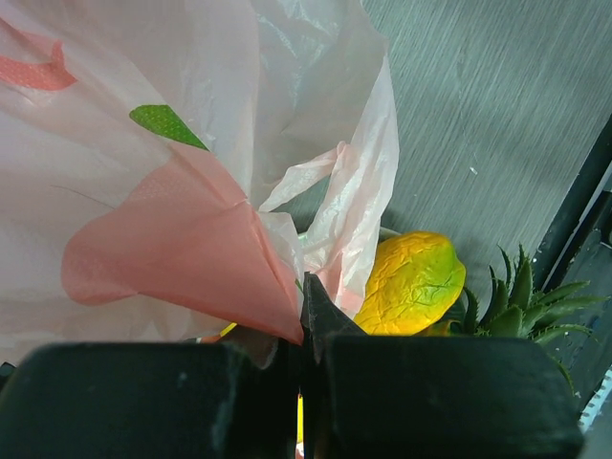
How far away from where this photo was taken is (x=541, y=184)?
320 mm

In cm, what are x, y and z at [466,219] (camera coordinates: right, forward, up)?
(13.3, 31.2, 1.0)

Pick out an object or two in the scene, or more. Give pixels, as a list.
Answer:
- thin translucent pink plastic bag (182, 220)

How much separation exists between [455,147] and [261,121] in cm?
15.5

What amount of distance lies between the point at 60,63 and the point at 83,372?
0.226m

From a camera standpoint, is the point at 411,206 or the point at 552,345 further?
the point at 552,345

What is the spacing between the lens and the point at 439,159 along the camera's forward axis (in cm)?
29.6

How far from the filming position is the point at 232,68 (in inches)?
9.25

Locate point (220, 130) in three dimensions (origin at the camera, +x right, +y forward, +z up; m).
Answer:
(-0.053, 0.232, 0.062)

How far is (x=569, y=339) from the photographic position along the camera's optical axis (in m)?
0.363

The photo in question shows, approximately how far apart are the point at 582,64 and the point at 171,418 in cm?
39.2

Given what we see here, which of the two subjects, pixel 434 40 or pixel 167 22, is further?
pixel 434 40

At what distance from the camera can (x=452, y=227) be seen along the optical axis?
0.311 metres

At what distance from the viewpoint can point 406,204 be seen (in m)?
0.299

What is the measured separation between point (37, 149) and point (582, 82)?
1.286 feet

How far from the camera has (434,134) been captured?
0.952 feet

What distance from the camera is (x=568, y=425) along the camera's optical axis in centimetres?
3.0

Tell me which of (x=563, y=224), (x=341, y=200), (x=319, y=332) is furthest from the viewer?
(x=563, y=224)
